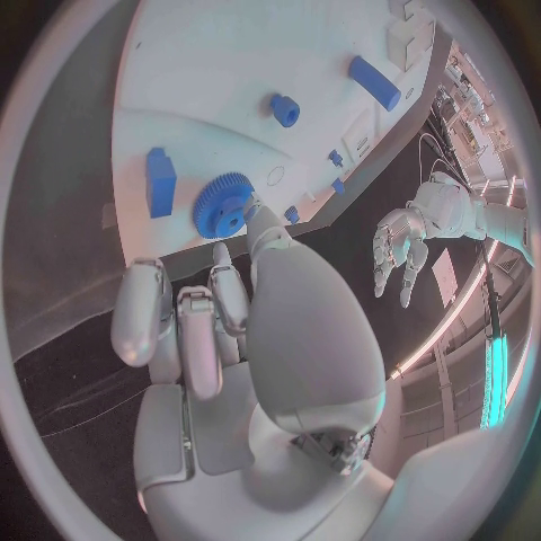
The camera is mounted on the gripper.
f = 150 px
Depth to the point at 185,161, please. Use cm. 7.8 cm
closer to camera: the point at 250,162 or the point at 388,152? the point at 250,162
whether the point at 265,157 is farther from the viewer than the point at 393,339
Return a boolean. false
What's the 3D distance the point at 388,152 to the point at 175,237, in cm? 59.3 cm
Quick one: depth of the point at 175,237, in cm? 12.8 cm
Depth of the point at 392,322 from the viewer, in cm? 80.7 cm
